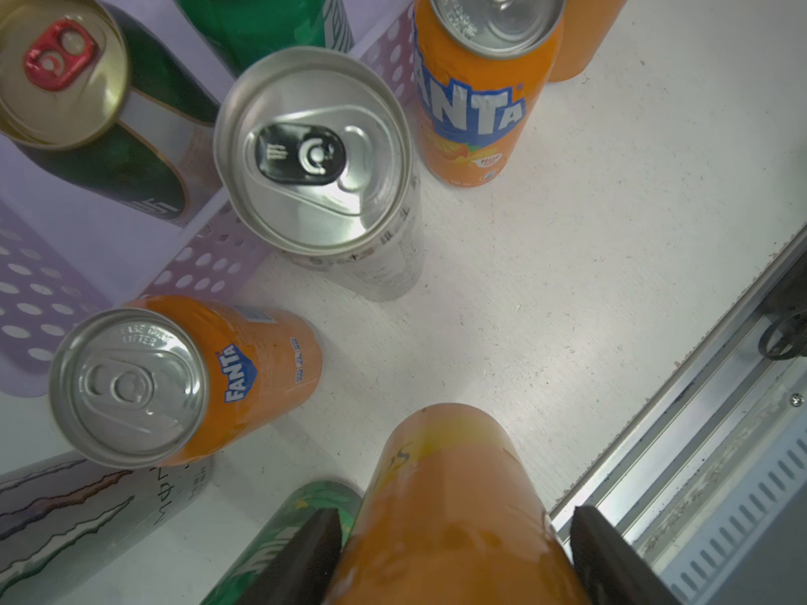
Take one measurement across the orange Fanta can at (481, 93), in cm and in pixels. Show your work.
True size ≈ 5.5 cm
Endpoints: (418, 93), (539, 93)
Size in the image = 539 − 418 = 121 px
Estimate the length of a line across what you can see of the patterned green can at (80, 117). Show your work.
True size ≈ 6.0 cm
Endpoints: (39, 165), (151, 34)
Size in the image = √((151 − 39)² + (165 − 34)²) = 172 px
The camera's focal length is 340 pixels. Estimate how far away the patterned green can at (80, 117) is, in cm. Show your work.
Depth = focal length × true size / size in the image = 340 × 6.0 / 172 = 11.9 cm
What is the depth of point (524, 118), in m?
0.168
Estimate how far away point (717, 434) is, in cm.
26.0
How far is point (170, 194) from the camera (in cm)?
15.8
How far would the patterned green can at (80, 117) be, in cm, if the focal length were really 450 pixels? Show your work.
Depth = focal length × true size / size in the image = 450 × 6.0 / 172 = 15.7 cm
